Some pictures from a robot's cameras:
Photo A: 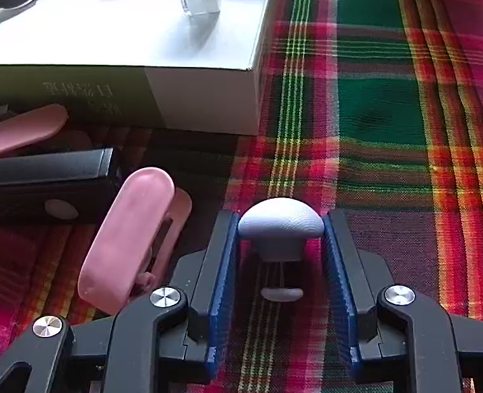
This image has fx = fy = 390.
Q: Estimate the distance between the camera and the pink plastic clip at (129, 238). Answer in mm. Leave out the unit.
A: 112
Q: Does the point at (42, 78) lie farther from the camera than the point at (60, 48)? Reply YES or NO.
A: NO
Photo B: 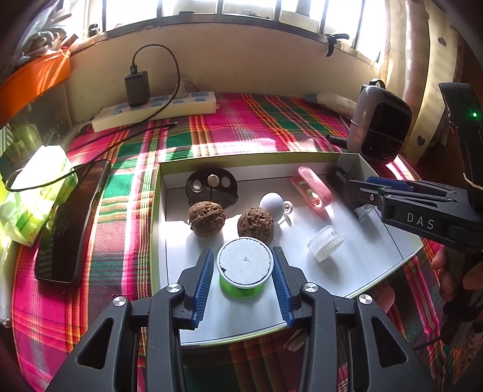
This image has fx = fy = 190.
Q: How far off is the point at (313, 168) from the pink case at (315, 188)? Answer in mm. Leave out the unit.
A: 49
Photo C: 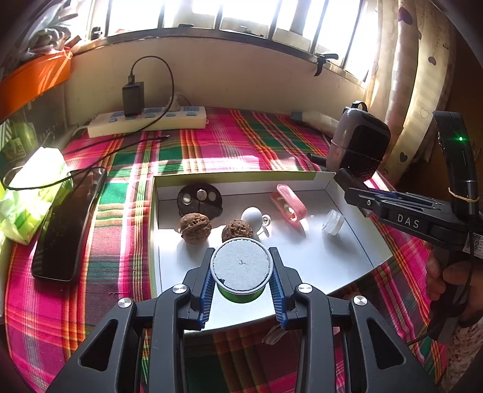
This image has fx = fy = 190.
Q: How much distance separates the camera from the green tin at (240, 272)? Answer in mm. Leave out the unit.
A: 94
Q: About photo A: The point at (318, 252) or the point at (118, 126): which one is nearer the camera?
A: point at (318, 252)
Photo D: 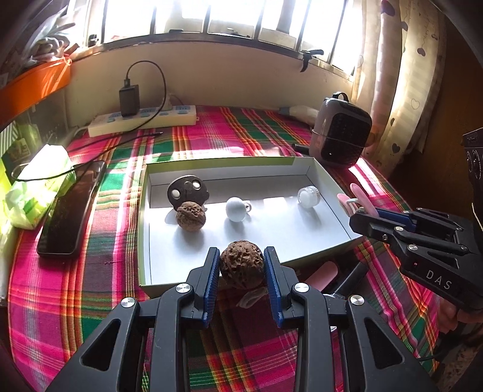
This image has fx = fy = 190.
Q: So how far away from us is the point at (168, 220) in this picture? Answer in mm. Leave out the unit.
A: 188
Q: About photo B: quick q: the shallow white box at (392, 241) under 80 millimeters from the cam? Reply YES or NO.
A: NO
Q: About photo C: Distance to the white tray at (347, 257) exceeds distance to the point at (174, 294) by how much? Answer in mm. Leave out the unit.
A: 117
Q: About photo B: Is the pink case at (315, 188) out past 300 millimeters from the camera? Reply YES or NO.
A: NO
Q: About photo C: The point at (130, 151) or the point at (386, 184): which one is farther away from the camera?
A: point at (386, 184)
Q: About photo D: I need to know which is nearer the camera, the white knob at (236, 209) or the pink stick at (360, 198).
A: pink stick
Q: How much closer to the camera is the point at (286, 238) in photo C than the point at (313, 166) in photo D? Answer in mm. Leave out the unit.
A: 78
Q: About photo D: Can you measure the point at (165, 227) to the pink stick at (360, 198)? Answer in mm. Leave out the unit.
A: 190
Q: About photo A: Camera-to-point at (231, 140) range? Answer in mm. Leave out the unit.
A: 152
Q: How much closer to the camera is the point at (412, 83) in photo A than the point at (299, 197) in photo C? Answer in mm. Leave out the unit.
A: 86
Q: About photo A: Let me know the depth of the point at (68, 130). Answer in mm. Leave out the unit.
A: 159
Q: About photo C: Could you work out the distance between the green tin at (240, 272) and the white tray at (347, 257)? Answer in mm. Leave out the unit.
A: 161
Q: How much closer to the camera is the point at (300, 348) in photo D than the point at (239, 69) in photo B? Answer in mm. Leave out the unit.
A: 321
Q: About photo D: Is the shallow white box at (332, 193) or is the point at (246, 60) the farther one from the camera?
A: point at (246, 60)
